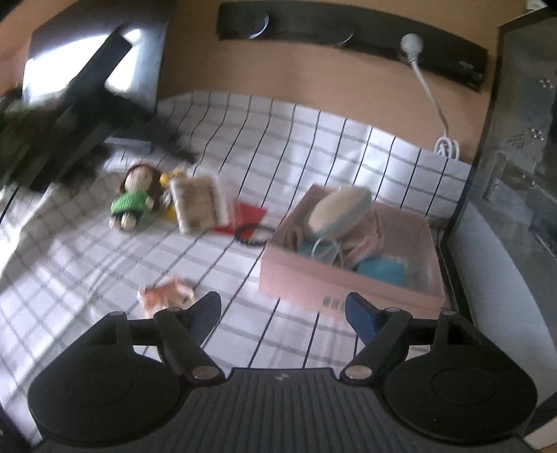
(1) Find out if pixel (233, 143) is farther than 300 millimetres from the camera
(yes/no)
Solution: yes
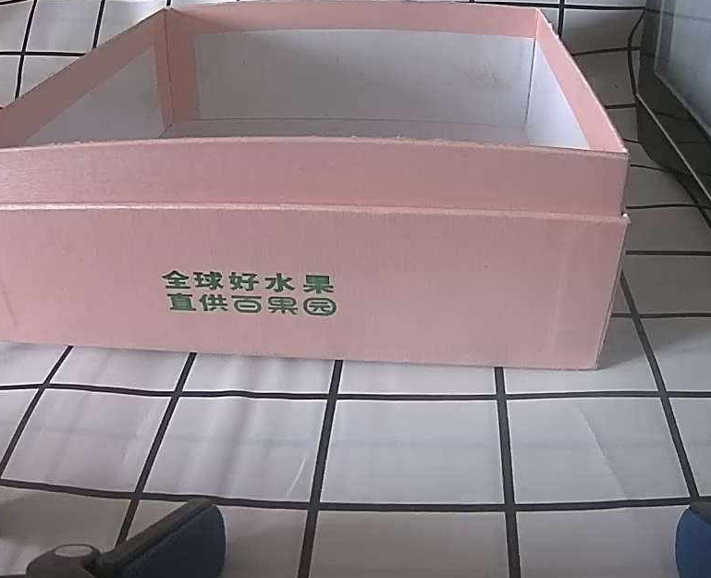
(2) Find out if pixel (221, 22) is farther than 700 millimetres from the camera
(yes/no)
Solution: no
